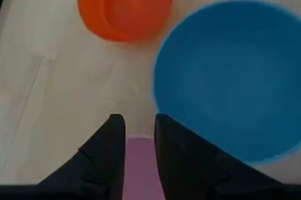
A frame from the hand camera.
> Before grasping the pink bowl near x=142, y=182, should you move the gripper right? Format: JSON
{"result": true}
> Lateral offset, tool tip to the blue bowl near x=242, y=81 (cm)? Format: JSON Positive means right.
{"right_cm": 12}
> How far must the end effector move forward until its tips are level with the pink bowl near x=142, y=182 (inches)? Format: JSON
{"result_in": 7}
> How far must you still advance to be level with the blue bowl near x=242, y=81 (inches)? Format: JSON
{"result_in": 7}
